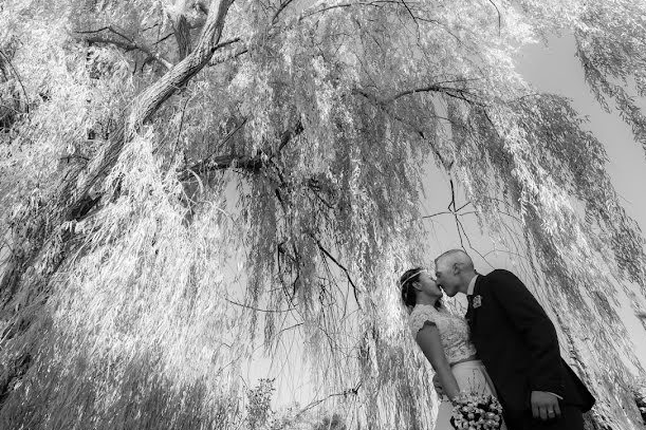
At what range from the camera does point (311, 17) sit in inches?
146

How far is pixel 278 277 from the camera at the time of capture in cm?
323

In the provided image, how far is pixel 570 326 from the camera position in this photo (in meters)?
2.63

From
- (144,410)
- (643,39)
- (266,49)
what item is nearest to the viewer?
(144,410)

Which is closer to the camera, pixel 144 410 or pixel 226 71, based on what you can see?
pixel 144 410

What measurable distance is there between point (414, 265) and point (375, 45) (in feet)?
5.55

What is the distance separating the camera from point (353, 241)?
3.09 meters

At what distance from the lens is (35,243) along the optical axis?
2.12m

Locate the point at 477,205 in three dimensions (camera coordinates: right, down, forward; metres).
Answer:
(0.92, -0.06, 3.05)

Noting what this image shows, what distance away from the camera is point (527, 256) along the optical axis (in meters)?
2.79

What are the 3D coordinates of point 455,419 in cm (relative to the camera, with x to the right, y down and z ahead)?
(45, 69, 174)

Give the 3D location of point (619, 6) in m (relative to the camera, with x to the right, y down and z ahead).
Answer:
(1.62, -1.14, 2.77)

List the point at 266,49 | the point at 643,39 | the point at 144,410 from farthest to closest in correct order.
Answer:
the point at 266,49, the point at 643,39, the point at 144,410

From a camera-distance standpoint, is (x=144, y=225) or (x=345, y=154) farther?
(x=345, y=154)

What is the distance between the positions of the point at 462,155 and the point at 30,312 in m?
2.53

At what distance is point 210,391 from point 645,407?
6.97 meters

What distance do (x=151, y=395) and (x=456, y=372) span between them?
1140 mm

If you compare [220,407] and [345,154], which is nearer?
[220,407]

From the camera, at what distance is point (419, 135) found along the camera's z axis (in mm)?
3434

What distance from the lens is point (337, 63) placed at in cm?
350

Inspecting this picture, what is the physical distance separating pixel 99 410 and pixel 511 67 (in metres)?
3.22

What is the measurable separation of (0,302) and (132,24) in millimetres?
2720

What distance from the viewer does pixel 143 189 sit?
7.25 ft
